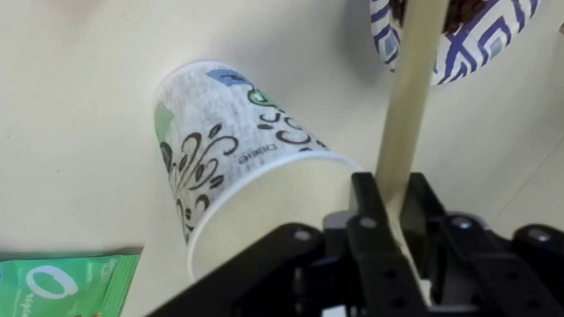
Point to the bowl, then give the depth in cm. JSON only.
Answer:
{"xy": [479, 52], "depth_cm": 31.9}

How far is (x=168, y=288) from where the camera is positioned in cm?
37.1

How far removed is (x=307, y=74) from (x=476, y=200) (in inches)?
12.76

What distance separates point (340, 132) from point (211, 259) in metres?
0.183

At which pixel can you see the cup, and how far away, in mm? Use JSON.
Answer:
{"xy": [232, 144], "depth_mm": 194}

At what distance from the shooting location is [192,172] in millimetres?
198

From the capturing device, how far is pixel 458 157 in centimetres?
45.4

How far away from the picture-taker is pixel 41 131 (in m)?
0.248

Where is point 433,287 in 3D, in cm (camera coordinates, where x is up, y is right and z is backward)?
(-3.7, 4.4, -13.1)

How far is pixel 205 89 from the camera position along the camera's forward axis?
0.234m

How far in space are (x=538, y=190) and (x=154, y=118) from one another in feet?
1.551

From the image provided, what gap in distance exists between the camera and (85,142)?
26.2cm

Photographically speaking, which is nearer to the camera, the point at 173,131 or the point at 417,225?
the point at 417,225

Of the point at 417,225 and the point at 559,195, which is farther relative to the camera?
the point at 559,195

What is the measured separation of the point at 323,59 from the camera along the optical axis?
303 mm

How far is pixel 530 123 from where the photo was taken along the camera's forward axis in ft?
1.569

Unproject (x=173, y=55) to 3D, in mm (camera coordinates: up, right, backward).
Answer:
(56, -59, -255)

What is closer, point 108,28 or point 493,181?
point 108,28

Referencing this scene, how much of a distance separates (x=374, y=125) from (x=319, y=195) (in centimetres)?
16.8

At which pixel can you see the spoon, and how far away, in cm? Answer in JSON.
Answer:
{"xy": [414, 72], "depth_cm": 13.7}
